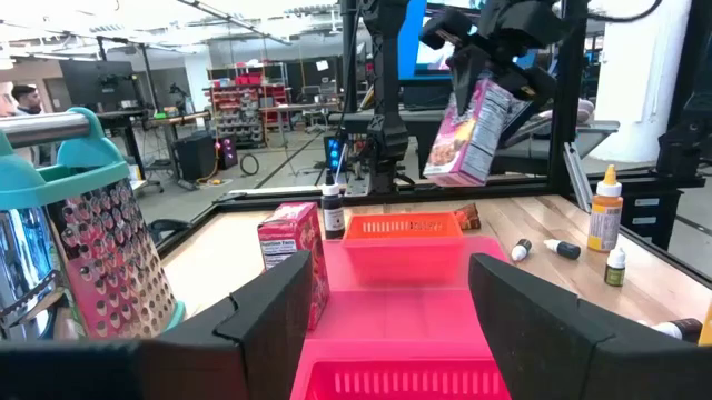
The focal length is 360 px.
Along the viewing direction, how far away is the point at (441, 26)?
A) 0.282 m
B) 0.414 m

B

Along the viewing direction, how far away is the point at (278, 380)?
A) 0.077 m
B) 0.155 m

A

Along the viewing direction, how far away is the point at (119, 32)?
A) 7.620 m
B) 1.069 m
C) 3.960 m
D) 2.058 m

C

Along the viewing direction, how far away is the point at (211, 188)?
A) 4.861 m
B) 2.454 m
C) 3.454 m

C

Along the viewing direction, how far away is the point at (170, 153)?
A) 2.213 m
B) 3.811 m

B

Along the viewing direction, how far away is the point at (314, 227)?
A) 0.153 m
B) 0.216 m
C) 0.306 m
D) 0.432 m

D

